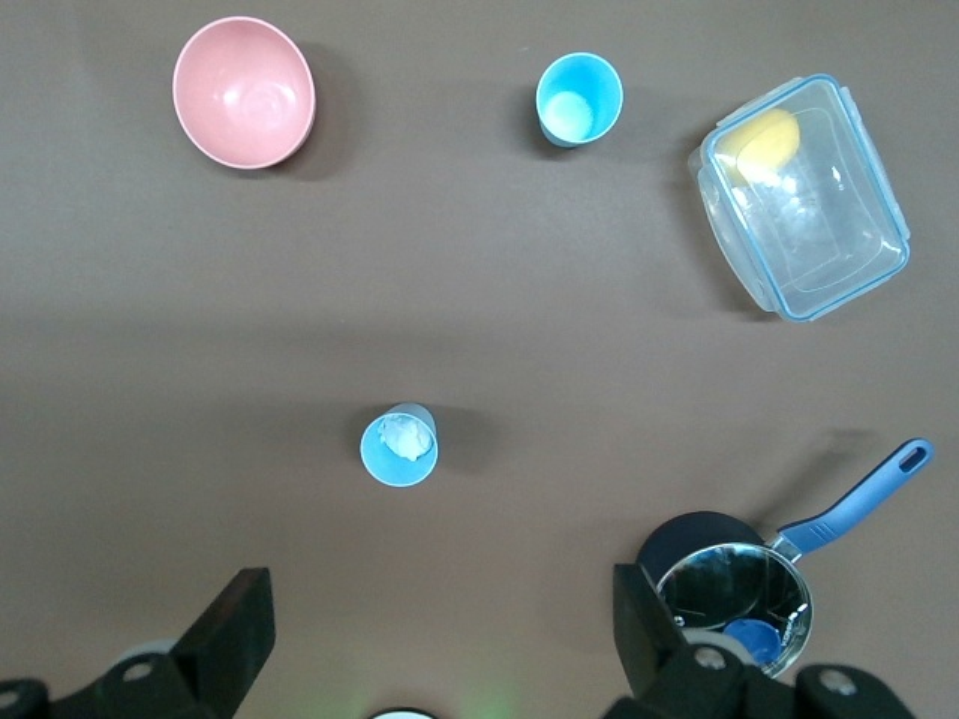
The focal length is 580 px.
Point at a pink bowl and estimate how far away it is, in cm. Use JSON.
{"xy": [244, 93], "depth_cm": 57.4}
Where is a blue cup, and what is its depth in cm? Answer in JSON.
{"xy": [580, 89], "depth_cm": 56.4}
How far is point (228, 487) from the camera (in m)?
0.669
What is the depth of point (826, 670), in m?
0.099
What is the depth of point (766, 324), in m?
0.623
